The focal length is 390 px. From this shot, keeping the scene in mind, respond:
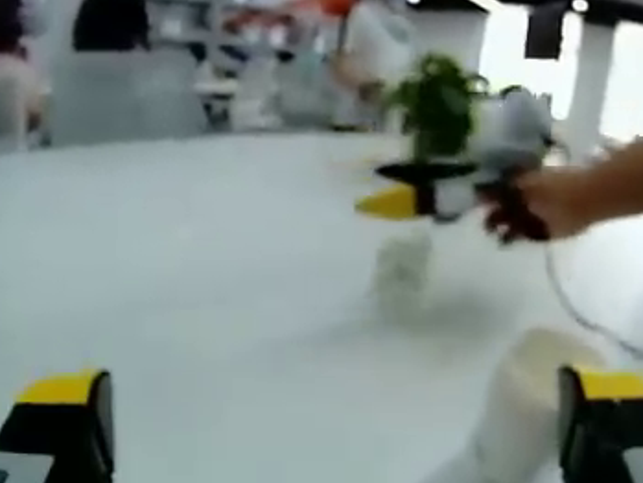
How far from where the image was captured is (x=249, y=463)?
0.227m

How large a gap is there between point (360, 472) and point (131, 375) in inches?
7.43

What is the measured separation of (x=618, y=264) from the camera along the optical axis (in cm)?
58.4

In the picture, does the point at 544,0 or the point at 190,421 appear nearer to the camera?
the point at 190,421

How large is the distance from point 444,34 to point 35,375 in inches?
276.39

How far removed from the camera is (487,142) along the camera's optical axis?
1.088 ft

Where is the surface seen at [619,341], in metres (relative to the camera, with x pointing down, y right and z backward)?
(0.133, 0.365, -0.370)

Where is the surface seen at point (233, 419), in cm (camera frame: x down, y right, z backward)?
(13.0, -6.4, -26.0)

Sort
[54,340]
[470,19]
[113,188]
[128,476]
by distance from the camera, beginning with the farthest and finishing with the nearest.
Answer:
[470,19], [113,188], [54,340], [128,476]

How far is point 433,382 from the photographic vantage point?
316 millimetres

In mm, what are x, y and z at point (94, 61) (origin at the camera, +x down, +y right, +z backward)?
(-484, -636, -875)

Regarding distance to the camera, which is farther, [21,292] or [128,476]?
[21,292]

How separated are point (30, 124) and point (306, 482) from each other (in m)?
2.196

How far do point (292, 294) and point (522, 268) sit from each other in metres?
0.355

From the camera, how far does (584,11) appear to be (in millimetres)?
3901

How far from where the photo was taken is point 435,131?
0.781 metres

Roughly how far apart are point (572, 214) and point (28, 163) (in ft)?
3.323

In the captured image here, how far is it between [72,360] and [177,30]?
5150 millimetres

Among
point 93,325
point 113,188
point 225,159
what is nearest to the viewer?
point 93,325

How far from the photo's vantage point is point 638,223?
0.858 meters

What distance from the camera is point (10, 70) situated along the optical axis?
137.5 centimetres

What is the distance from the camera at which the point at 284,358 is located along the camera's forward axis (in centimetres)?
32.9

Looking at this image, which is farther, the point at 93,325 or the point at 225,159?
the point at 225,159
